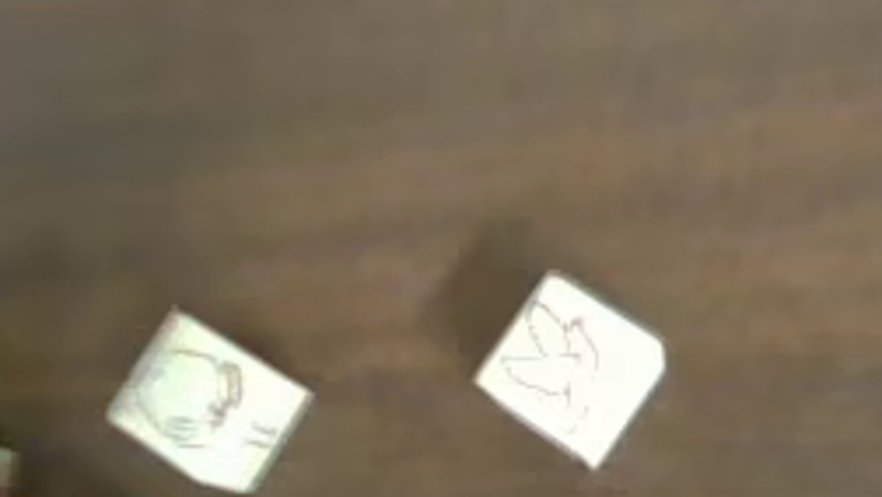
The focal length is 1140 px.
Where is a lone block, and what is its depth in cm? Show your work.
Location: (572, 369)
Edges: (510, 326), (638, 411)
Apparent size = √((638 - 510)² + (411 - 326)²) = 154 px
Real size ≈ 3.4 cm
Depth = focal length · real size / apparent size = 1140 · 3.4 / 154 = 25.2 cm
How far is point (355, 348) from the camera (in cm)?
29.5
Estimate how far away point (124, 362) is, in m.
0.307
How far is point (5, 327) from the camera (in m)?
0.318
